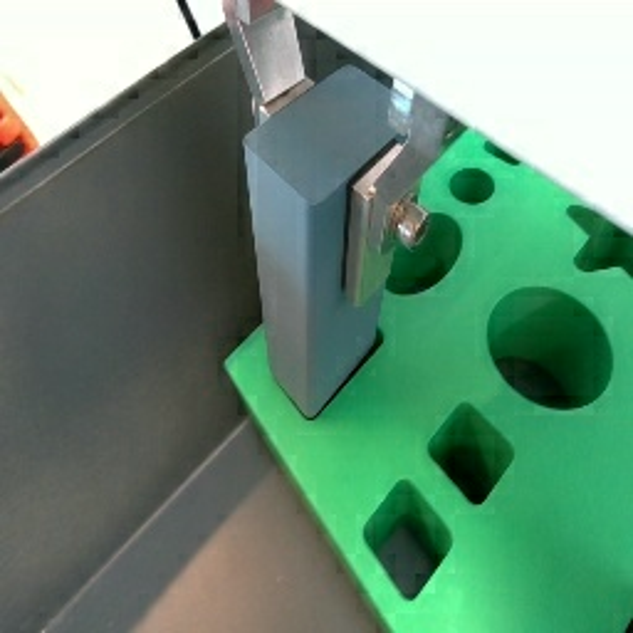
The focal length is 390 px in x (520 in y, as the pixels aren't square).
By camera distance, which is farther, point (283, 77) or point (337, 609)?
point (337, 609)

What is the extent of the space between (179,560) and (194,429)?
5.4 centimetres

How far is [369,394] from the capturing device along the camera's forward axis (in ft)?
0.598

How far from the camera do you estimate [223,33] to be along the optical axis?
180 millimetres

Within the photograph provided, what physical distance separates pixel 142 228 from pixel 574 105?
17.4 centimetres

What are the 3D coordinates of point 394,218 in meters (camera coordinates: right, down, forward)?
(0.025, -0.021, 0.113)

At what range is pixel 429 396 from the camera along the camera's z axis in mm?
177

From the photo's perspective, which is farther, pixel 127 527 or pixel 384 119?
pixel 127 527

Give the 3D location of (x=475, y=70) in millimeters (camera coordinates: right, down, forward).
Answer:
(27, -30, 62)

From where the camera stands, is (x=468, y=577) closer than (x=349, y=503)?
Yes

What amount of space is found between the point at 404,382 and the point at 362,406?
0.022m

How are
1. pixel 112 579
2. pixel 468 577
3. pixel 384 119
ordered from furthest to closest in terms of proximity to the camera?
pixel 112 579, pixel 468 577, pixel 384 119

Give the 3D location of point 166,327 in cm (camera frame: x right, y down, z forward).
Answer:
(-7.5, 0.4, 20.2)

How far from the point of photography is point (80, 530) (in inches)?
8.01

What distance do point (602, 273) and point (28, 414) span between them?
0.919ft

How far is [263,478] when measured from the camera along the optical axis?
0.741 ft

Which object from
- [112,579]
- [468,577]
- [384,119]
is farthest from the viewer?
[112,579]

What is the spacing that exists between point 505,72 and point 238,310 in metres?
0.181

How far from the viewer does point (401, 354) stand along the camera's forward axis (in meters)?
0.189

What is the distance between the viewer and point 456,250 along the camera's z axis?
9.10 inches

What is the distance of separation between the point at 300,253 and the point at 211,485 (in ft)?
0.502

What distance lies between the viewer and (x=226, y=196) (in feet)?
0.661

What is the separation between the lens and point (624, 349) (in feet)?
0.560
